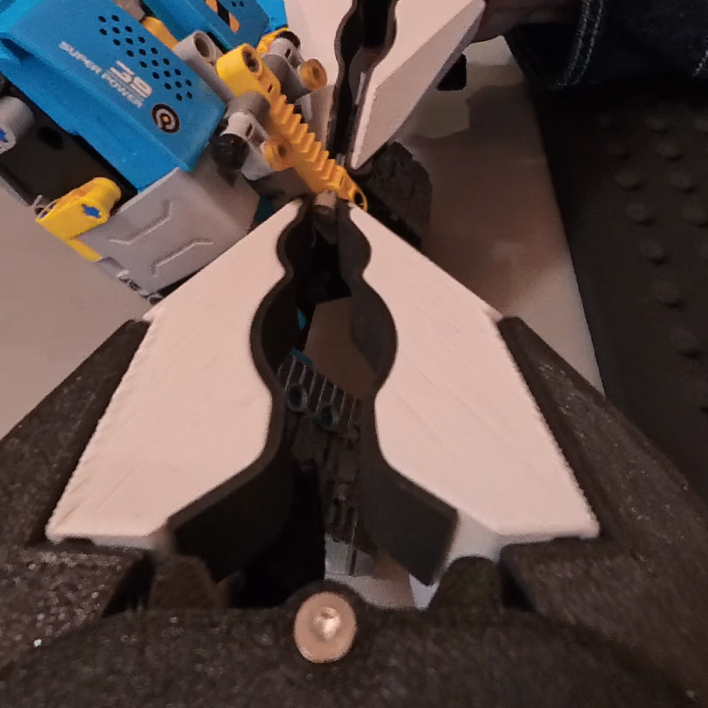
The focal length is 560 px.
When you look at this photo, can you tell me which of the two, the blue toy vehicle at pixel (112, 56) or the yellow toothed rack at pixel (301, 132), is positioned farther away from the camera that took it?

The yellow toothed rack

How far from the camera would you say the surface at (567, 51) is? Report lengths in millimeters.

Approximately 270 millimeters

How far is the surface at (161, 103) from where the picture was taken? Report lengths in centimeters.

Approximately 10.7 centimeters

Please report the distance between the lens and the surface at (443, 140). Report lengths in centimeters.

Approximately 30.1 centimeters

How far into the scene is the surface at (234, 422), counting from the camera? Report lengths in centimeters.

Approximately 7.8 centimeters

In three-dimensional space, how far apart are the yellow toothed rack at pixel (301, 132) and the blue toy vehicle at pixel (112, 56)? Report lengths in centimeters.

Approximately 4.8 centimeters

